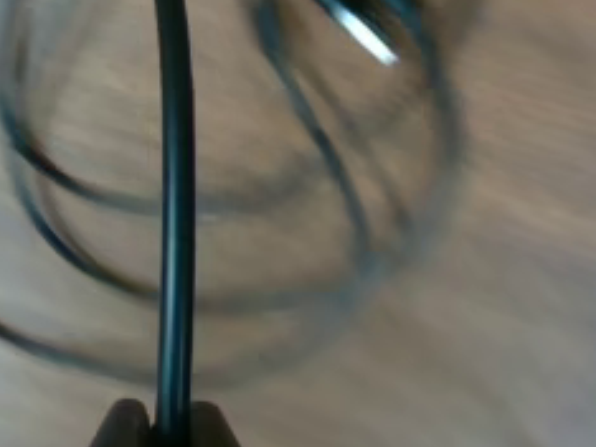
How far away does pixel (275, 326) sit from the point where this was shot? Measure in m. Approximately 0.253 m
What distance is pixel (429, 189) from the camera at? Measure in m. Approximately 0.240 m
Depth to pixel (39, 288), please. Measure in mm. Approximately 253 mm
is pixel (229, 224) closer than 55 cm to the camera Yes
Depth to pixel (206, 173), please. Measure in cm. Approximately 24.1 cm
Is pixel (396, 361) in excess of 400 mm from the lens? No
